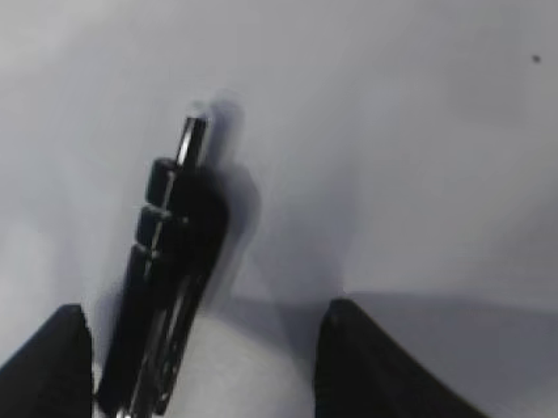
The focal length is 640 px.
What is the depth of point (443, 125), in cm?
11.2
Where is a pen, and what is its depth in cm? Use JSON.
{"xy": [184, 219], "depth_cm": 11.4}
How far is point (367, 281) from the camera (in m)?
0.119
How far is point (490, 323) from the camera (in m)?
0.117
